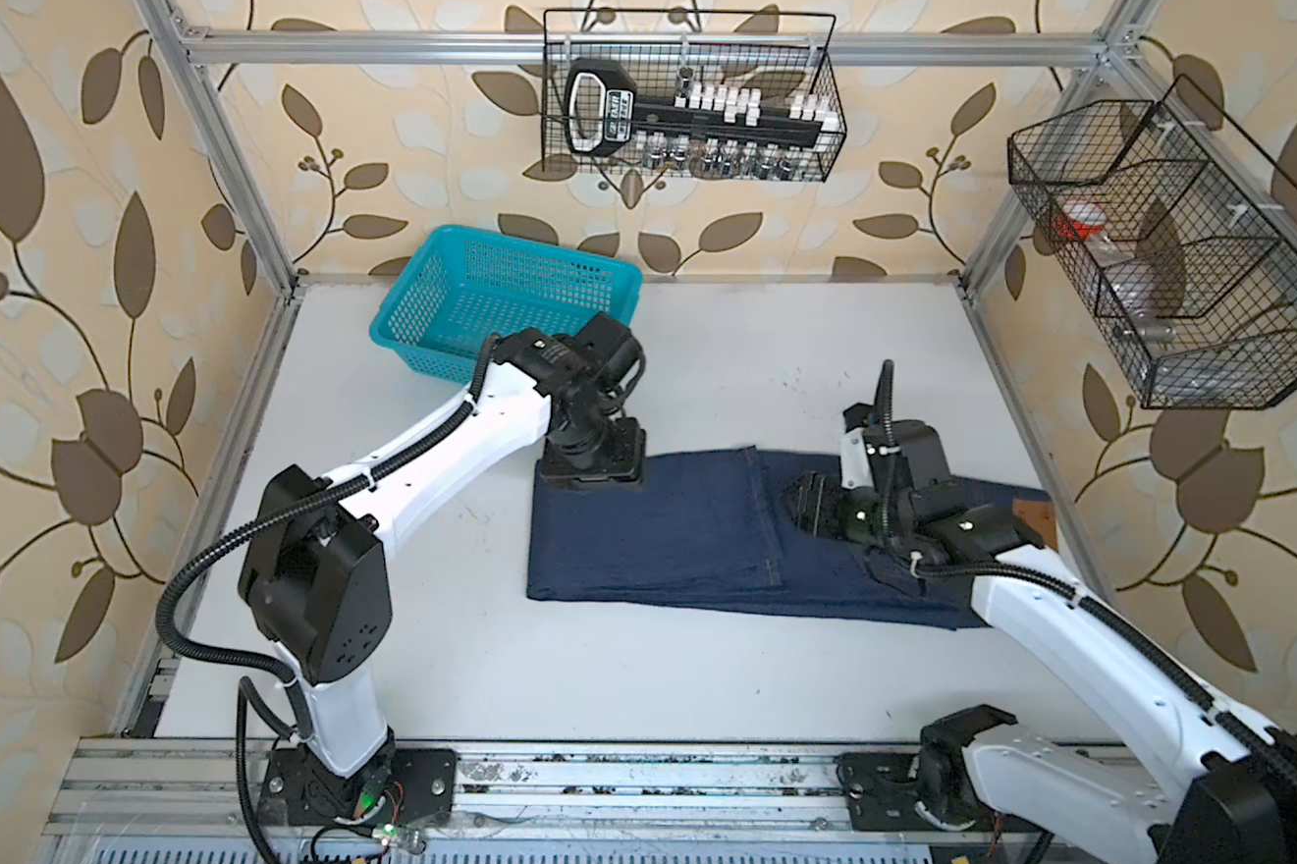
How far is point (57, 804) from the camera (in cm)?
75.2
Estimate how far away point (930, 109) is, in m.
1.022
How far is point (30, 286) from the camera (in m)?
0.713
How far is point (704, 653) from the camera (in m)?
0.858
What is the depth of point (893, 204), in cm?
113.6
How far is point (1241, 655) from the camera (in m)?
0.765
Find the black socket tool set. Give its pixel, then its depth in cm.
(691, 127), 86.0 cm
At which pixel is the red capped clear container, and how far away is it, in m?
(1082, 219), 0.825 m
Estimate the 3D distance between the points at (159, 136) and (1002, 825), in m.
1.244
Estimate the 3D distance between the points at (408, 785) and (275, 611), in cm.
38.1
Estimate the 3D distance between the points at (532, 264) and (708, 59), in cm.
40.1
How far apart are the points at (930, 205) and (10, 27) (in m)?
1.190
